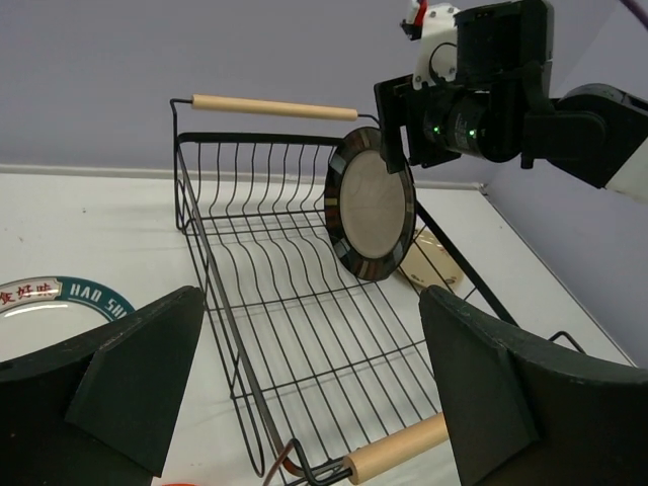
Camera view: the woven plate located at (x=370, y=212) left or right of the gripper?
right
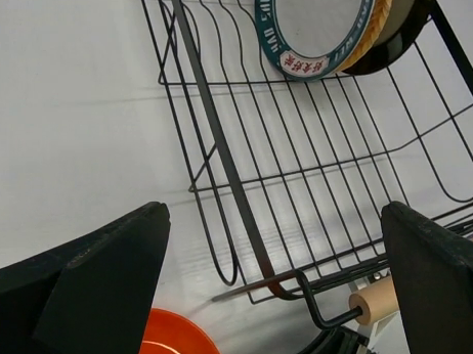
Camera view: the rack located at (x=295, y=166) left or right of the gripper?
right
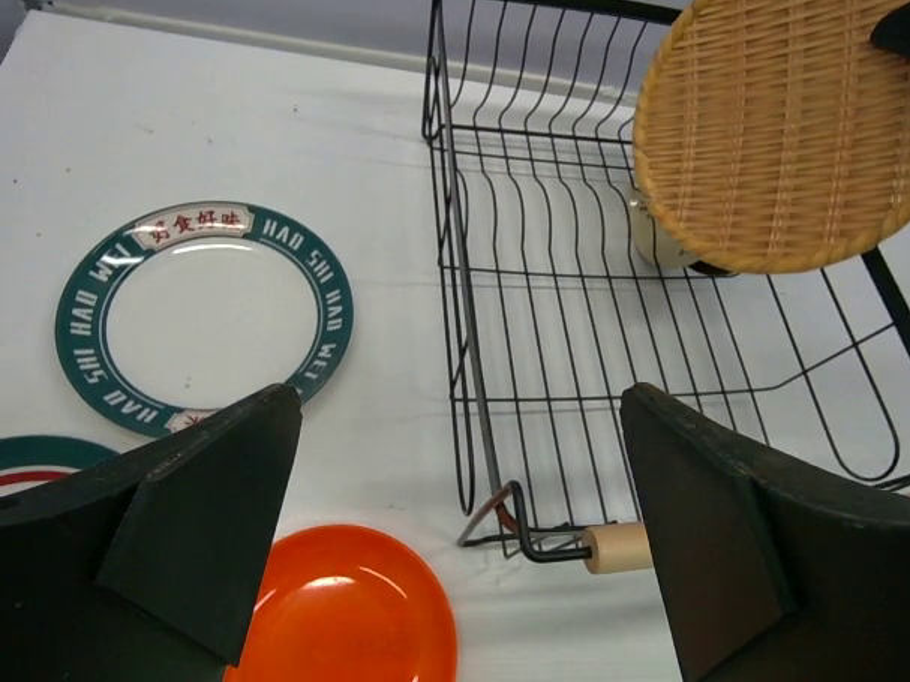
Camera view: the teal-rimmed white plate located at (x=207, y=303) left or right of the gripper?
left
